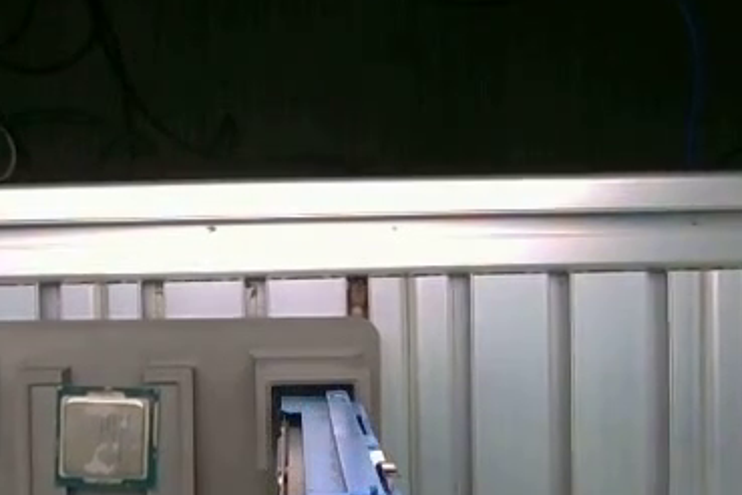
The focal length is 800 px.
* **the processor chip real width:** 0.04 m
